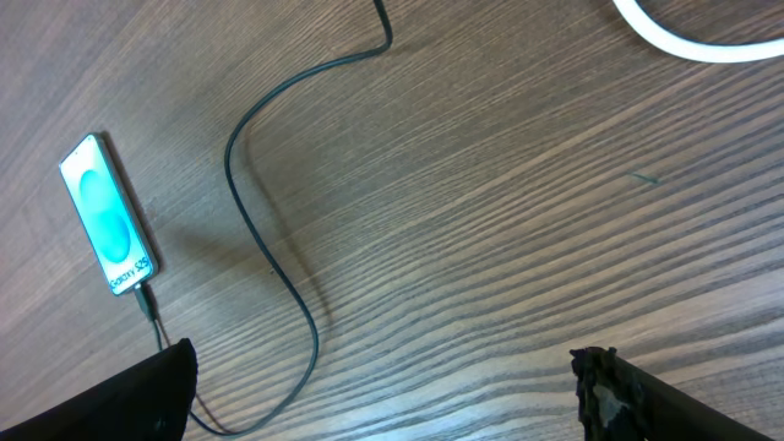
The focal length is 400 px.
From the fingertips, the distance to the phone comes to 375mm.
